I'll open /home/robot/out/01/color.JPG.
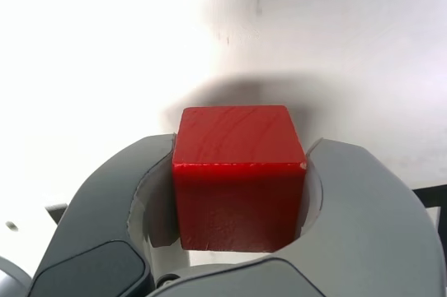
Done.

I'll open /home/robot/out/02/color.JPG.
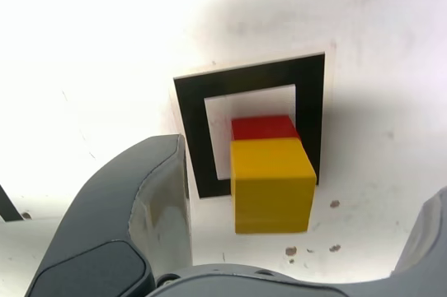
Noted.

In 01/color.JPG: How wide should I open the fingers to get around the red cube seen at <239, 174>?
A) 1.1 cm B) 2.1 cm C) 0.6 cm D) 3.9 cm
D)

